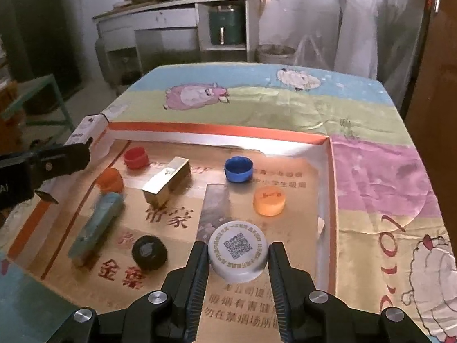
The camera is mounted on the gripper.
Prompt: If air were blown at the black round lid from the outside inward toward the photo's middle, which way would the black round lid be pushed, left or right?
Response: Right

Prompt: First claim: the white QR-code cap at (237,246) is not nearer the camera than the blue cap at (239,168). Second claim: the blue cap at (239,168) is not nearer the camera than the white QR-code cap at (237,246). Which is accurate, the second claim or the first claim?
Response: The second claim

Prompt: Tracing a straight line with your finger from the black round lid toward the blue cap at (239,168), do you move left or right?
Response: Right

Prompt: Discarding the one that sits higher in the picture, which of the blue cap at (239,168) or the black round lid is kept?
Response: The black round lid

